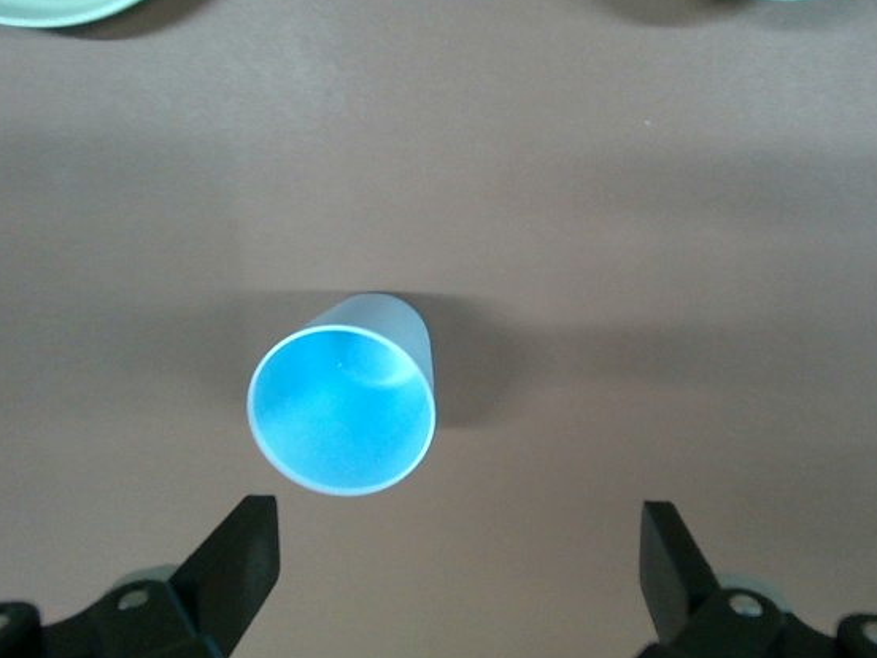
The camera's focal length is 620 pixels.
Operator: The cup near (340, 396) — how far ahead of the fingertips along the approach axis?
[A] 0.653 metres
[B] 0.322 metres
[C] 0.159 metres
[D] 1.323 metres
Robot: C
Operator: Which side would I find the cup near (340, 396) on relative to my fingers, left or right?
[A] right
[B] left
Robot: B
